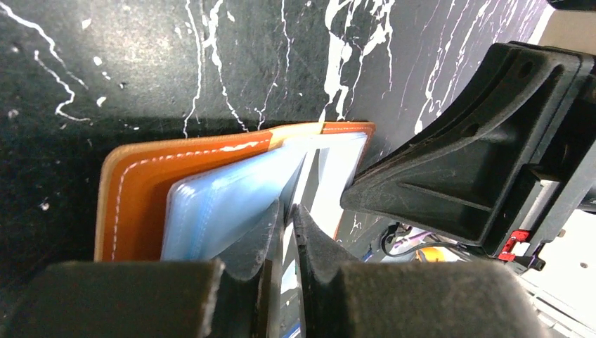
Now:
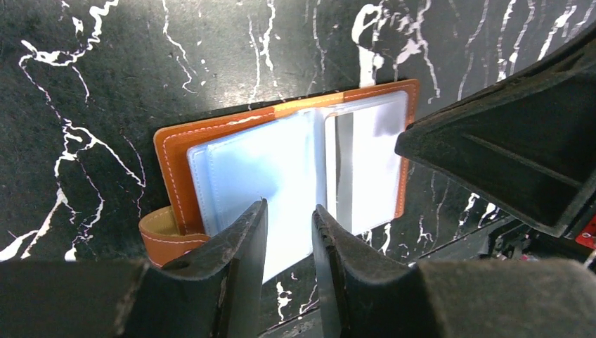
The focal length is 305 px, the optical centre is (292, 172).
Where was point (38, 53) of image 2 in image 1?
out of view
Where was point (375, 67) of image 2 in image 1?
[342, 61]
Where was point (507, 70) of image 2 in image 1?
[441, 59]
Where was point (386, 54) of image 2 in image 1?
[355, 44]
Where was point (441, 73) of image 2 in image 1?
[397, 65]
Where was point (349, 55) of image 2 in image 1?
[319, 45]
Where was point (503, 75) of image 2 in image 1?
[437, 66]
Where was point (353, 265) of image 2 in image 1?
on the gripper
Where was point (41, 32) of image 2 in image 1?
out of view
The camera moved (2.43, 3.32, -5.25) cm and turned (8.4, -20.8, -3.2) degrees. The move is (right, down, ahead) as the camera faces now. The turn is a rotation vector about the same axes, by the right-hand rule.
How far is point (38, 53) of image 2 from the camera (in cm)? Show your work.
Match in image 1: out of view, so can't triangulate
Depth by eye ≈ 10.7 cm
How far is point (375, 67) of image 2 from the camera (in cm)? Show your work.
Match in image 1: (342, 61)
Lens distortion: small
Corrected for the turn = (342, 61) rotated by (-8.4, 20.8, 3.2) degrees = (470, 105)
Disparity in x = 470 - 375 = 95 px
Pixels from centre = 470 - 292 = 178 px
Depth = (focal length * move right - pixels from centre * move ahead) / disparity = (305 * 2.43 - 178 * (-5.25)) / 95 = (741.15 - (-934.5)) / 95 = 1675.65 / 95 = 17.6 cm
